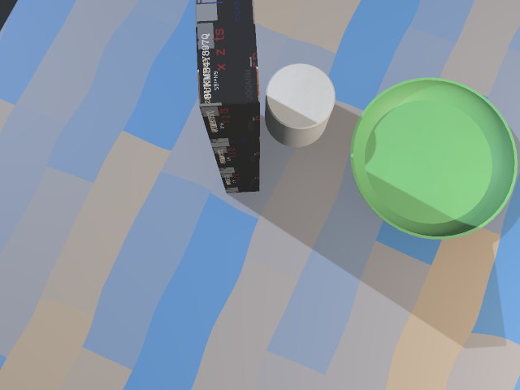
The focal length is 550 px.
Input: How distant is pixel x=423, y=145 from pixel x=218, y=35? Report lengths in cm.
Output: Around 27.6 cm
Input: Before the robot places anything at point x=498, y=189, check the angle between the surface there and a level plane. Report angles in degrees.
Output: Around 44°
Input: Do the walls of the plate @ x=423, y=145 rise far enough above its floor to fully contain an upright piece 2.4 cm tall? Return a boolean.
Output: False
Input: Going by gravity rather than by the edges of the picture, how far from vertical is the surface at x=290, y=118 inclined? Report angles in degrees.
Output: Around 90°
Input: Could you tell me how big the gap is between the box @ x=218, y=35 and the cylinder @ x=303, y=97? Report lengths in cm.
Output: Around 0.9 cm
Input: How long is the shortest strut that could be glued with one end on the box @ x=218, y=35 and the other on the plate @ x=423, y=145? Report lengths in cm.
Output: Around 7.9 cm
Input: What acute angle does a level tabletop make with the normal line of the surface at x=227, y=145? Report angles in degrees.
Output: Around 0°
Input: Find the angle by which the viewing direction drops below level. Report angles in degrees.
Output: Around 79°
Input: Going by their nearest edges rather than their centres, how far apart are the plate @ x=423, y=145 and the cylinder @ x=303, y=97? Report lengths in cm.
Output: Around 2.4 cm
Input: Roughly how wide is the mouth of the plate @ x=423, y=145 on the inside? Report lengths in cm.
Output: Around 13.8 cm
